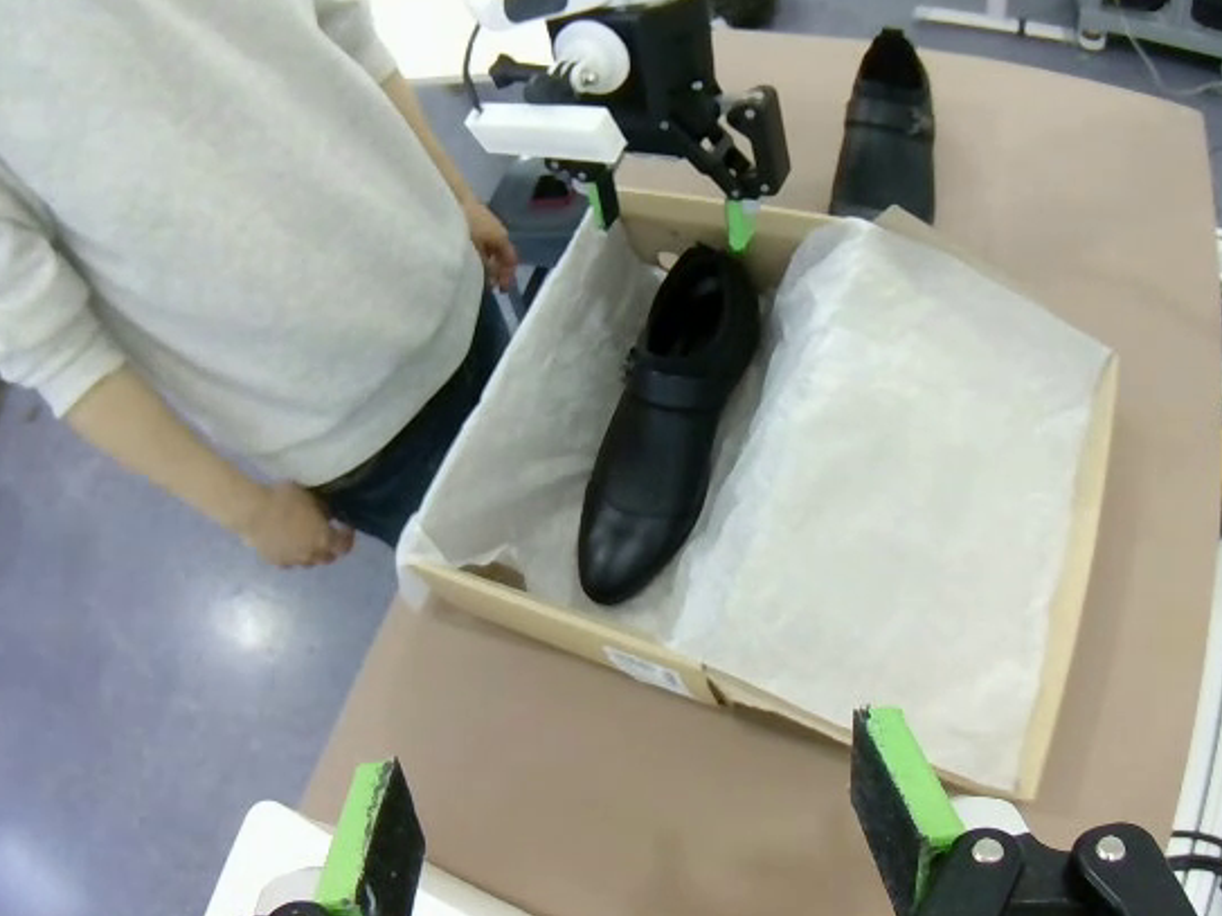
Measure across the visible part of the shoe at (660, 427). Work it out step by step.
Actual size ≈ 7.3 cm
Opposite edges: (616, 412), (711, 445)
Size in the image = √((711 - 616)² + (445 - 412)²) = 101 px
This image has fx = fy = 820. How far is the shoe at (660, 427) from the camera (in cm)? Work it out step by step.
Depth = focal length · actual size / size in the image = 820 · 7.3 / 101 = 59.3 cm
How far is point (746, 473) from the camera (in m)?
0.479
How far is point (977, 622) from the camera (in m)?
0.481
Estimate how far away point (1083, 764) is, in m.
0.455
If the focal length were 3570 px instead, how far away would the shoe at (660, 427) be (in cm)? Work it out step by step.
Depth = focal length · actual size / size in the image = 3570 · 7.3 / 101 = 258.0 cm
